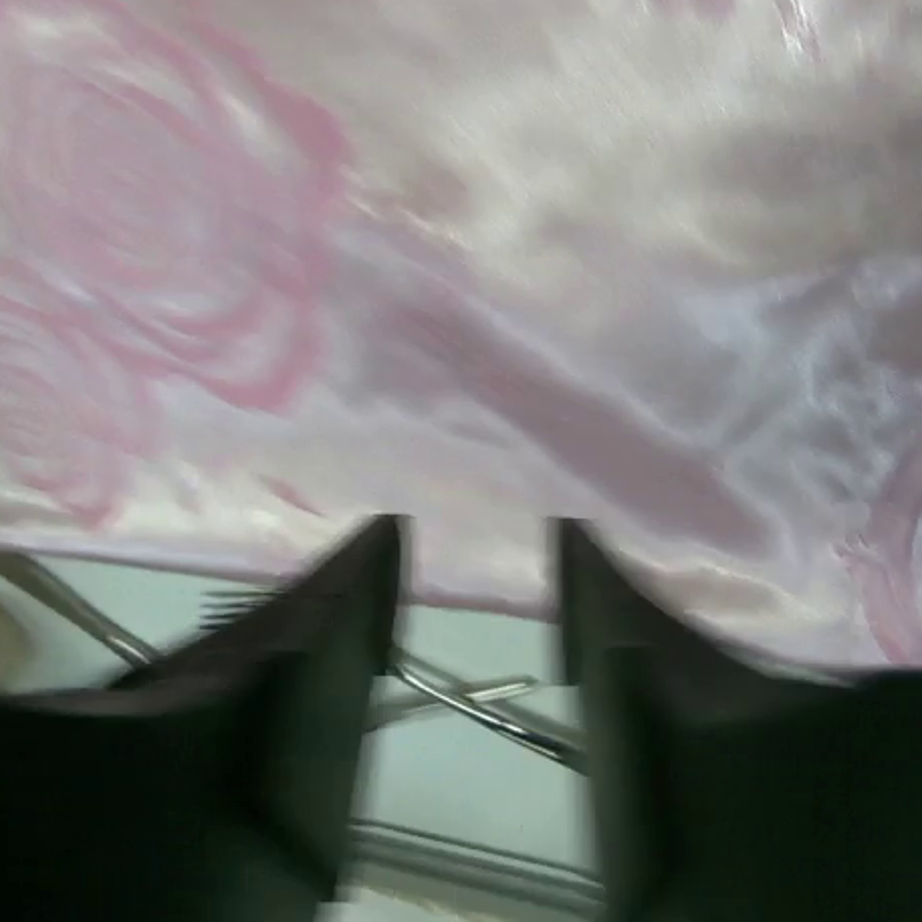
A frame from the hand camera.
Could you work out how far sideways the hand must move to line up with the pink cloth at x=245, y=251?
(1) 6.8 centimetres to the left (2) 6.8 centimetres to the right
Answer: 1
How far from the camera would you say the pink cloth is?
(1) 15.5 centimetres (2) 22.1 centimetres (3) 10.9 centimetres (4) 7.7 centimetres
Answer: 2
